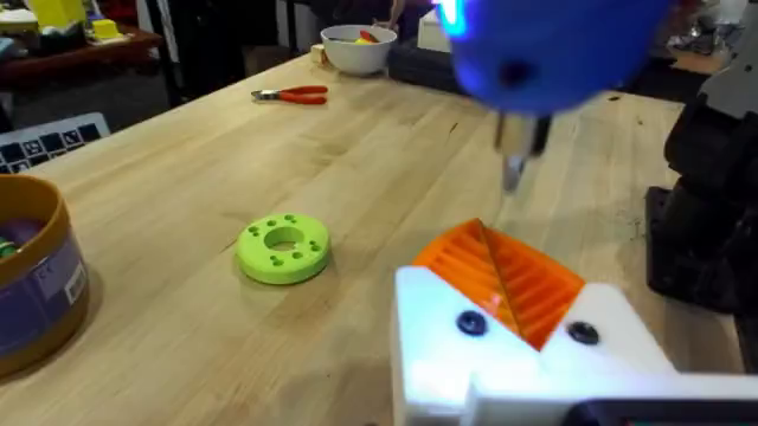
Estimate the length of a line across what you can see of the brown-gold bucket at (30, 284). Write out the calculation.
Actual size ≈ 13.4 cm
Edge pixels: (45, 181), (45, 357)
Apparent size = 357 - 181 = 176 px
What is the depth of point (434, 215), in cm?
48.9
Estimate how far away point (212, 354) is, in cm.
33.0
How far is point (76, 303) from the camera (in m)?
0.33
